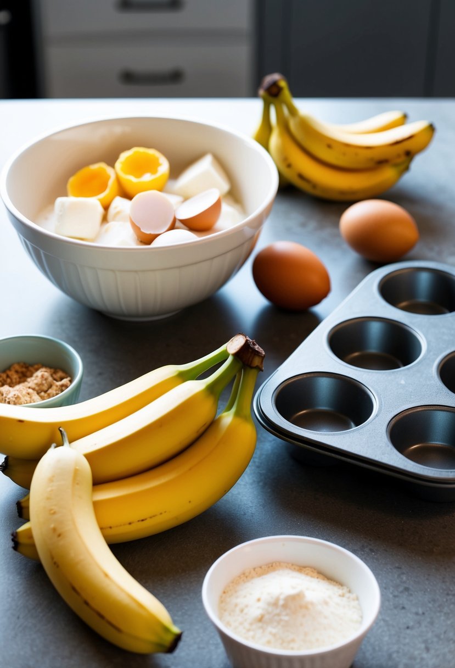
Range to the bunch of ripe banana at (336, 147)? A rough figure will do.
97 cm.

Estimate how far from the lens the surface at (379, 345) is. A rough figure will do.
82 cm.

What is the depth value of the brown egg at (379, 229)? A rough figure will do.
90 cm.

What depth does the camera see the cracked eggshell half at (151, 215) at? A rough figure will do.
80 cm.

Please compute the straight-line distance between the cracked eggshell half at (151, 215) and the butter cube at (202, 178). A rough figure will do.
10 cm.

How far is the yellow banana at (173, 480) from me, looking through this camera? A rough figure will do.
67 cm.

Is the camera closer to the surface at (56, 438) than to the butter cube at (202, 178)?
Yes.

